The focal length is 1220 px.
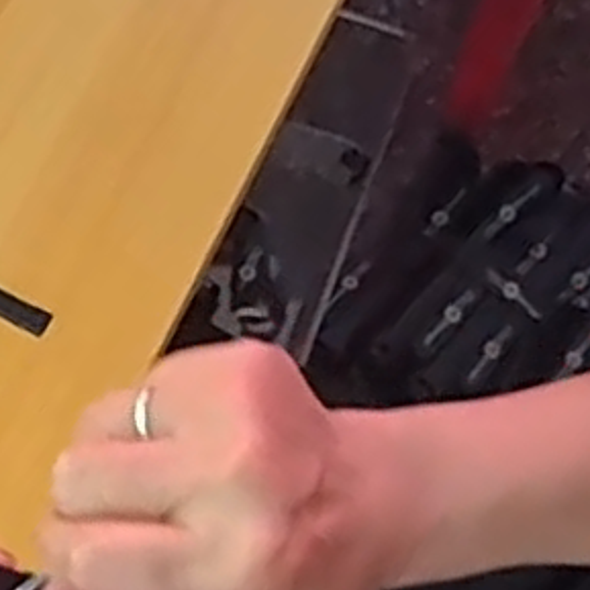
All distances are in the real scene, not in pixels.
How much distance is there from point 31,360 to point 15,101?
0.105 meters

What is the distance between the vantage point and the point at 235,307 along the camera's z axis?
3.428ft

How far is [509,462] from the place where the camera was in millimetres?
391

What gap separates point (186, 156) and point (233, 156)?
0.061ft

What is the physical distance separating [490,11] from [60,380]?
31.94 inches

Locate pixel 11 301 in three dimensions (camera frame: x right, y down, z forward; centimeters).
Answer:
(-10.6, 0.2, 45.0)

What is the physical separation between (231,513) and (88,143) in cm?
21.2

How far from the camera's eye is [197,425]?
318 millimetres

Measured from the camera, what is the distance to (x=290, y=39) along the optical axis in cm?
50.3

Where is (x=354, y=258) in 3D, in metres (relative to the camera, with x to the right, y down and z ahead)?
(0.049, -0.030, 1.043)

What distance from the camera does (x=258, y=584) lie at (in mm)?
305

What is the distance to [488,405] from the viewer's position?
0.402 m

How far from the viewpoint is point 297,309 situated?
3.493 feet

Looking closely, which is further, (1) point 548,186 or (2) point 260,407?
(1) point 548,186

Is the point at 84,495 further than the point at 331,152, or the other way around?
the point at 331,152

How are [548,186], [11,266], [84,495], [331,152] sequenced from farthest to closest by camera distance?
1. [331,152]
2. [548,186]
3. [11,266]
4. [84,495]

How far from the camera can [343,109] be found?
3.718 ft

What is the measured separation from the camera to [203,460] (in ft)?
1.023

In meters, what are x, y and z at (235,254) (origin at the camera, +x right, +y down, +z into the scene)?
(-0.051, -0.034, 1.050)

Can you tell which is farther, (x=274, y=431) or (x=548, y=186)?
(x=548, y=186)

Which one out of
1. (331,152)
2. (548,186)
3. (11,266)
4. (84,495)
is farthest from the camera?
(331,152)

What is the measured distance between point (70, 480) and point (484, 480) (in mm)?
135

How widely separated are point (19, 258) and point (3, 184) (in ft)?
0.101
